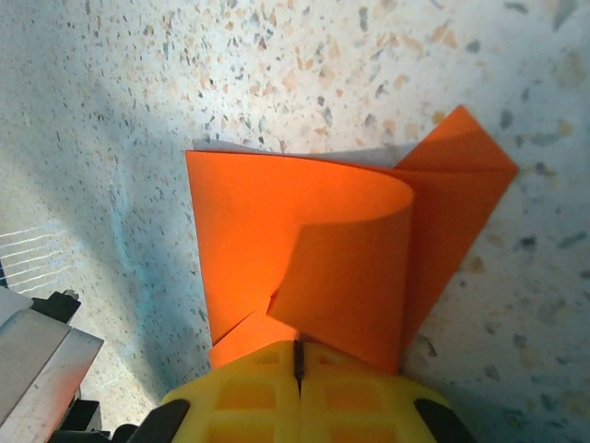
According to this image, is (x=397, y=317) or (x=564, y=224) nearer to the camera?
(x=564, y=224)

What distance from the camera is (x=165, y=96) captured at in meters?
0.109

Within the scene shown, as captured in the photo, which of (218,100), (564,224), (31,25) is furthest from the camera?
(31,25)

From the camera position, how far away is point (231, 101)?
8.9 cm

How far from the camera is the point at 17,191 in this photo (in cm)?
30.7

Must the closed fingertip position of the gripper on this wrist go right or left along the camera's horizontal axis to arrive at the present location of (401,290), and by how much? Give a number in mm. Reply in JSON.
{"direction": "right", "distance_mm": 18}

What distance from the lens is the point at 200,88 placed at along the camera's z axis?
9.6 centimetres

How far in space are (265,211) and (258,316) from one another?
3.1 cm

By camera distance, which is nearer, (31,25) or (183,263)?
(183,263)

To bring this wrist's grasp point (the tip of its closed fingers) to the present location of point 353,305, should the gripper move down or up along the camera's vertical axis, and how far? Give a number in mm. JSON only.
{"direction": "up", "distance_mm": 18}

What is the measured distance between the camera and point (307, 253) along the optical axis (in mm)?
81

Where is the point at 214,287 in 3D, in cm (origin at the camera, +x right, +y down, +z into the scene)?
(-2.6, 1.9, 11.2)

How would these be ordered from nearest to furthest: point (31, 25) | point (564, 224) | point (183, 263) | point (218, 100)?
point (564, 224), point (218, 100), point (183, 263), point (31, 25)

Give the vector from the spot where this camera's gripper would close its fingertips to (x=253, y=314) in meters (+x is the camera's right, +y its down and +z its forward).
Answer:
(-0.014, -0.010, 0.009)

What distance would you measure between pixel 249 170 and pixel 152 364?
0.139m

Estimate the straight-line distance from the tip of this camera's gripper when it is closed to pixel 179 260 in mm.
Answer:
62

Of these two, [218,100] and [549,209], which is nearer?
[549,209]

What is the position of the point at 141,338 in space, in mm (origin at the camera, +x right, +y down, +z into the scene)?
(-78, 57, 182)

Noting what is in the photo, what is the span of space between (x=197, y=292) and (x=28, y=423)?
58mm

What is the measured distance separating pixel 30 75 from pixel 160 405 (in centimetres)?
21.5

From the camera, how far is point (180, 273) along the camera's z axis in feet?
0.435

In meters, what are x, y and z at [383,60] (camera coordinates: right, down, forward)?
(0.015, -0.028, 0.060)

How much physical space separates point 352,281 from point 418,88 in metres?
0.038

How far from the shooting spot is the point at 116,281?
0.186 m

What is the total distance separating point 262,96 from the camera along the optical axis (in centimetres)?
8.1

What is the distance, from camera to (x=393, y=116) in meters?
0.062
